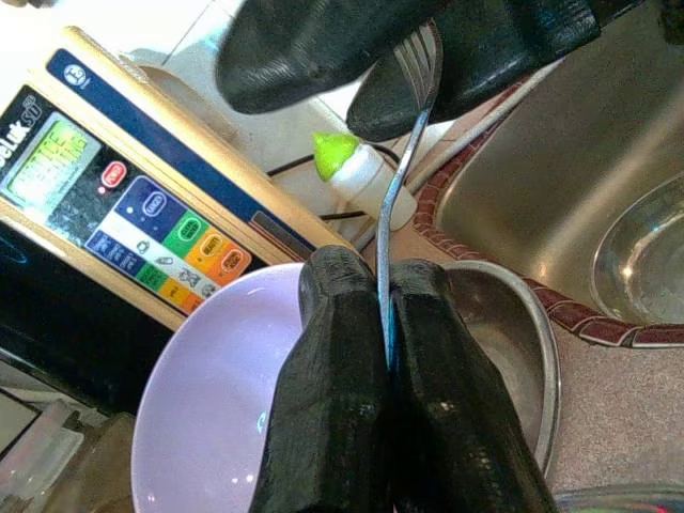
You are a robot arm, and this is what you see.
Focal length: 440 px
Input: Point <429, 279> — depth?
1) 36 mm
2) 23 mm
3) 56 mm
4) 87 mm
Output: 4
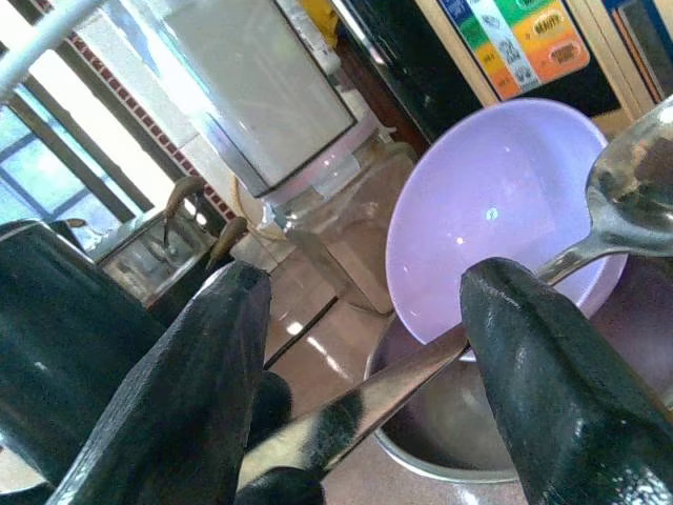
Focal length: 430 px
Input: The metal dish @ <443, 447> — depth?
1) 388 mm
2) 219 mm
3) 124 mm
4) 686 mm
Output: 2
